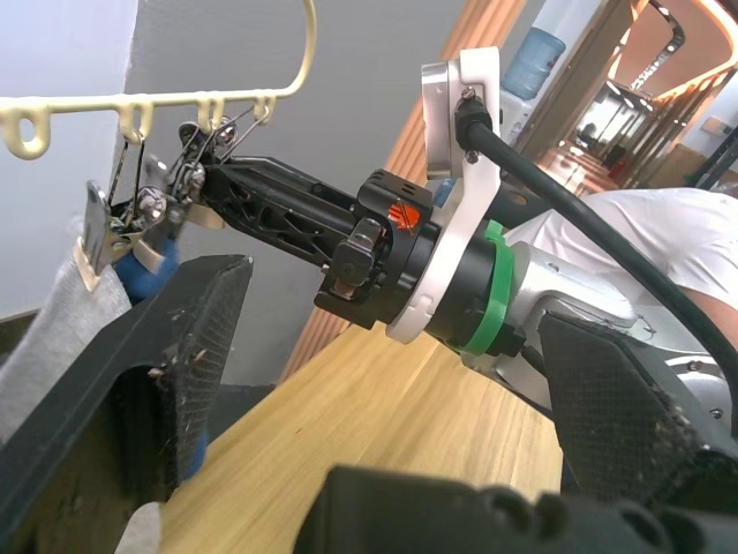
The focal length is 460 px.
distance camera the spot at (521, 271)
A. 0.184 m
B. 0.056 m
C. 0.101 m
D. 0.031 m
A
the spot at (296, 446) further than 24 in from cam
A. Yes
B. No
B
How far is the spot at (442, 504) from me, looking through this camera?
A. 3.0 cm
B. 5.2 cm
B
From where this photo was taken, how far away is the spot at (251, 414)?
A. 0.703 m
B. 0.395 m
B
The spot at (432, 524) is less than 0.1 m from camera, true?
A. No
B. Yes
B
